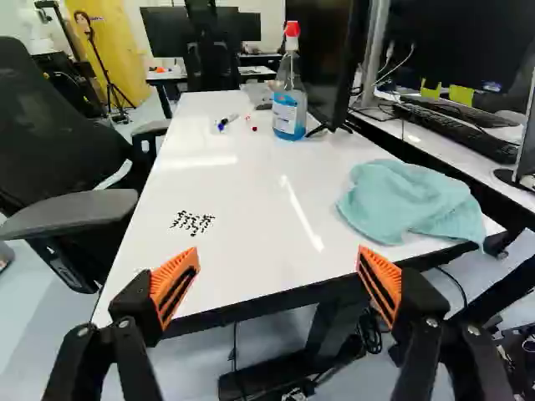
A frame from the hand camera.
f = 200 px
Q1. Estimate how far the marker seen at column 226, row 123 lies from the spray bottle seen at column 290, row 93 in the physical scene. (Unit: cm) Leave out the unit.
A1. 26.8

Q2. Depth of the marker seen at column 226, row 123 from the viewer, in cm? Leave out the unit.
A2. 69.5

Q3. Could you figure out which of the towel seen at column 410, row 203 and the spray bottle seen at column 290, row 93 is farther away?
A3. spray bottle

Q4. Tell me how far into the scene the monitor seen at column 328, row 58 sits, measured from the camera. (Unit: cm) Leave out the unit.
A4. 49.6

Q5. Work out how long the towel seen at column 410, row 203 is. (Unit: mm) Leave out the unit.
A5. 227

